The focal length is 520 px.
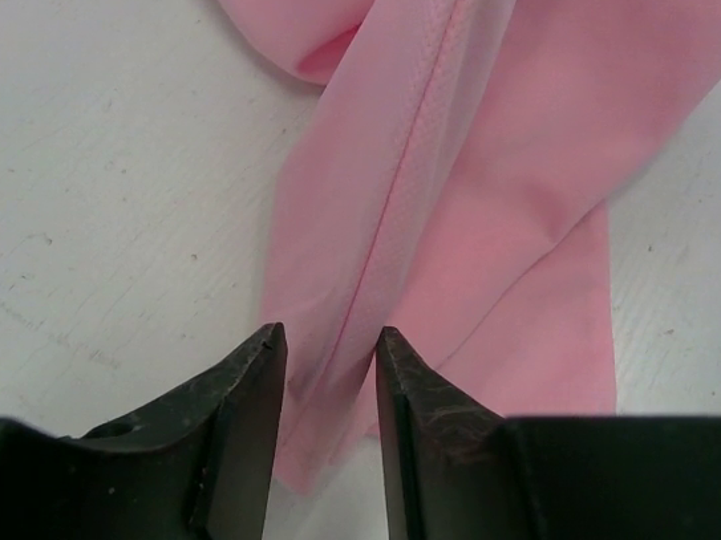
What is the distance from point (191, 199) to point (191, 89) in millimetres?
59

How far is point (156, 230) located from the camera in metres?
0.223

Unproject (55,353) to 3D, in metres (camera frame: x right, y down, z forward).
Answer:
(-0.122, 0.033, 0.203)

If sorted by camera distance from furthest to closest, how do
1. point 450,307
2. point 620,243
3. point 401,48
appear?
point 620,243, point 450,307, point 401,48

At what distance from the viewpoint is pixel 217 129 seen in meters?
0.241

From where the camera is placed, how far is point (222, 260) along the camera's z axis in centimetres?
22.0

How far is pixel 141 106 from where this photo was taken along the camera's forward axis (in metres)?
0.243

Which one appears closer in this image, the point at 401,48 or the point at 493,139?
the point at 401,48

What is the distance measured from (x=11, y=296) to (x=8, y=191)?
5.0 cm

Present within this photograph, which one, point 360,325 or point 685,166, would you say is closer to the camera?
point 360,325

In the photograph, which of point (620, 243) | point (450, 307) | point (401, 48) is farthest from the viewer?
point (620, 243)

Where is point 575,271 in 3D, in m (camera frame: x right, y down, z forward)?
(0.093, 0.001, 0.226)

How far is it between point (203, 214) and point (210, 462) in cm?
17.1

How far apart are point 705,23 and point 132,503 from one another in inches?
9.61

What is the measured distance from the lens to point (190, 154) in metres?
0.236

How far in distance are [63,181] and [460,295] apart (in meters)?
0.181

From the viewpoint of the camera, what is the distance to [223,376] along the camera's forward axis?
0.101 m

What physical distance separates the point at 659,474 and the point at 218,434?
6.0cm

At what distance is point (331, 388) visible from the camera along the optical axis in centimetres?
15.4

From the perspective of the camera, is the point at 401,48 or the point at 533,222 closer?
the point at 401,48

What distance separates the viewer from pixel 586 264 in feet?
0.746

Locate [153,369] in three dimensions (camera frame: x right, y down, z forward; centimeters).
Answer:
(-8.2, 3.9, 20.3)

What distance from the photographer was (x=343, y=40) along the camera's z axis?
225mm
